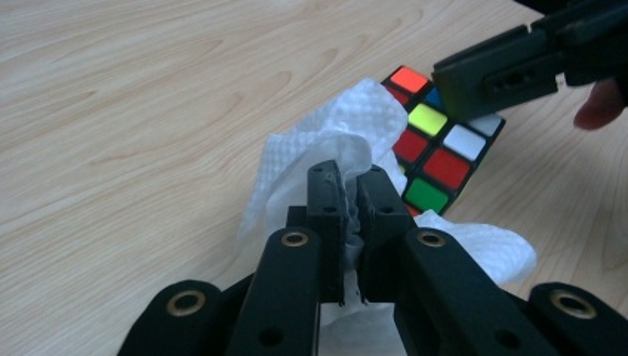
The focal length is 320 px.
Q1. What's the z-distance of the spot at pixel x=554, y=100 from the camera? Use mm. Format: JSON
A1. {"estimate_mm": 247}

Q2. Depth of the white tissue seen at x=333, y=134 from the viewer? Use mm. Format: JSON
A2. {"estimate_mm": 89}

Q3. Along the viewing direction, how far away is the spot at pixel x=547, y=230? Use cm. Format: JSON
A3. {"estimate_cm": 17.8}

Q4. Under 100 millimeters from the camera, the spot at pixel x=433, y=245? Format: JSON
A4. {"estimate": true}

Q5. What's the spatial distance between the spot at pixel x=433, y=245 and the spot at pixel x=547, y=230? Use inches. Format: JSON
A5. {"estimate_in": 6.0}

